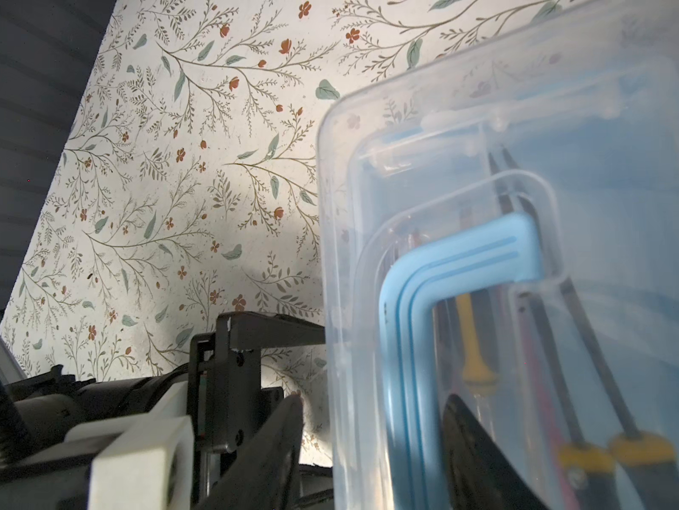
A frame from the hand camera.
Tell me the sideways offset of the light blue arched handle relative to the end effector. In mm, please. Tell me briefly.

From here, 42 mm to the right.

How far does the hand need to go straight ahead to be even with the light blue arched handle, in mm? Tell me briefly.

Around 24 mm to go.

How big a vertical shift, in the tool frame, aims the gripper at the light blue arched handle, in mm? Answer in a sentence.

Move 42 mm up.

